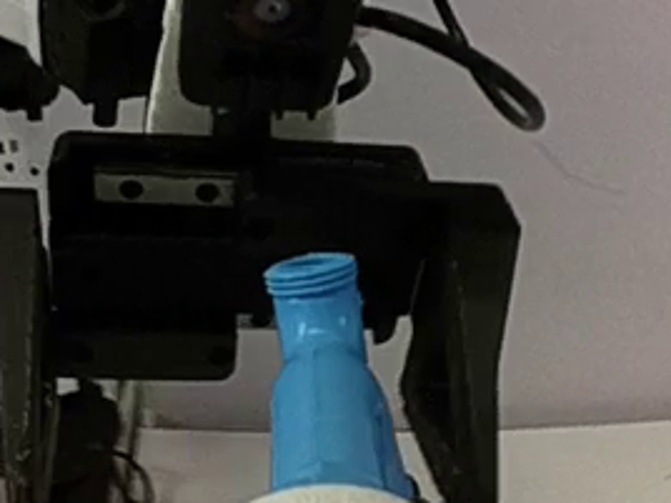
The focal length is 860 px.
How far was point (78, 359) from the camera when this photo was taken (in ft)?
0.738

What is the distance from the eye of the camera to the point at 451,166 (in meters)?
0.743

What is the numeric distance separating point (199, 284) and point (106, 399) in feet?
1.267

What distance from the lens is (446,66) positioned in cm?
70.1

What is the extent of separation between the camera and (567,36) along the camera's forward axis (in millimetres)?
702

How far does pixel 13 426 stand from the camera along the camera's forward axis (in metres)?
0.162

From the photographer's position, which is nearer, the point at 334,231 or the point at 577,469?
the point at 334,231

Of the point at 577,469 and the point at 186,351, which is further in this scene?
the point at 577,469

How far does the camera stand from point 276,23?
188 millimetres

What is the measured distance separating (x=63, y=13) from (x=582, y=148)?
0.542 m

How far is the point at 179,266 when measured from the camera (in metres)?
0.223

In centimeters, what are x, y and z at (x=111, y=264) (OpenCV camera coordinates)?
(-5.8, 0.4, 22.0)

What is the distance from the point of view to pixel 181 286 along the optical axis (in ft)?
0.739

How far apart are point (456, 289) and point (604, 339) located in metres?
0.689

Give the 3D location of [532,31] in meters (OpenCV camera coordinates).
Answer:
(0.165, -0.185, 0.697)

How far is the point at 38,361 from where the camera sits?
0.570 feet

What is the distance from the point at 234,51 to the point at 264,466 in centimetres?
62.2

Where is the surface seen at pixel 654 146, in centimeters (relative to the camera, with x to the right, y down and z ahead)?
(29.4, -9.4, 75.3)

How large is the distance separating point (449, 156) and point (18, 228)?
582mm

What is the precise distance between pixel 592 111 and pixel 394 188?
571 mm
